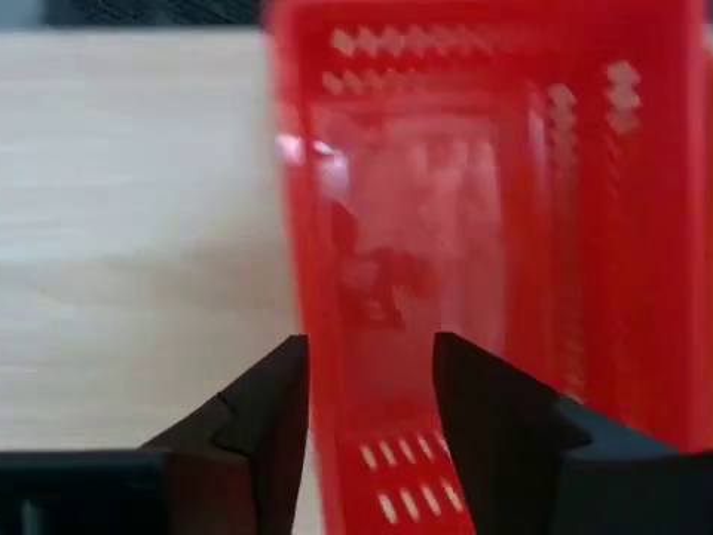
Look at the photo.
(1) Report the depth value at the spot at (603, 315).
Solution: Approximately 188 millimetres
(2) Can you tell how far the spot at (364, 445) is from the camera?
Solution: Approximately 176 millimetres
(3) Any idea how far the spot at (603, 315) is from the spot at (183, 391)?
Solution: Approximately 161 millimetres
